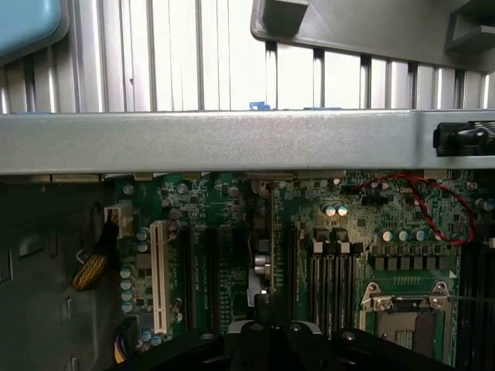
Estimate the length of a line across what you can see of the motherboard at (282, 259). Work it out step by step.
True span ≈ 27.6 cm
Edges: (119, 253), (460, 267)
Span in pixels = √((460 - 119)² + (267 - 253)²) = 341 px
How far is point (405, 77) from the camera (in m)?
0.25
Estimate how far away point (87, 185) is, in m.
0.21
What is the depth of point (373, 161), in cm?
8.5
